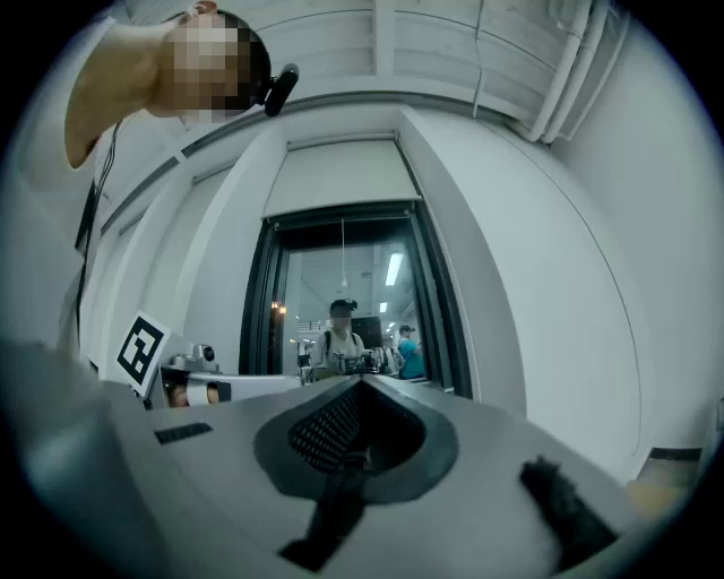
Query: How far does the camera sit from the spot at (x=475, y=258)?
(1) 23.3cm (2) 41.5cm
Result: (2) 41.5cm
Query: From the camera, how far is the spot at (x=395, y=132)?
(1) 49.4cm (2) 89.4cm
Result: (2) 89.4cm
Query: What's the depth of the spot at (x=439, y=288) in this frame?
(1) 58.2cm (2) 28.0cm (3) 121.0cm
Result: (1) 58.2cm
Query: Is the distance from the camera to the spot at (x=234, y=313) smaller than the distance from the camera to the spot at (x=396, y=202)?
(1) No (2) Yes
Result: (2) Yes
